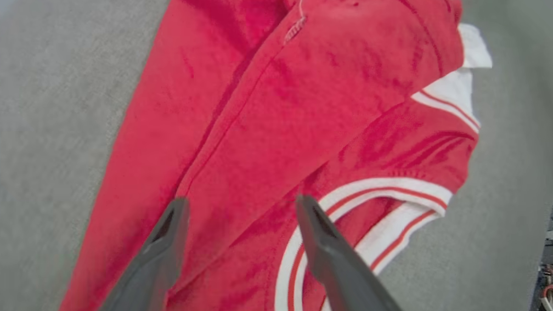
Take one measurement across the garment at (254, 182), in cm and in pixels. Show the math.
Actual size ≈ 21.8 cm
Endpoints: (118, 133), (406, 238)
Apparent size = √((406 - 118)² + (238 - 133)²) = 307 px
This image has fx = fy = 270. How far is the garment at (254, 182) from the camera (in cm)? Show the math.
Depth = focal length × actual size / apparent size = 270 × 21.8 / 307 = 19.2 cm
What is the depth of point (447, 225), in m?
0.216
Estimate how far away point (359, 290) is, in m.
0.066
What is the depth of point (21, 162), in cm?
18.5
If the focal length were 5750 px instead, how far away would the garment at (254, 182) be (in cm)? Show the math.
Depth = focal length × actual size / apparent size = 5750 × 21.8 / 307 = 408.3 cm
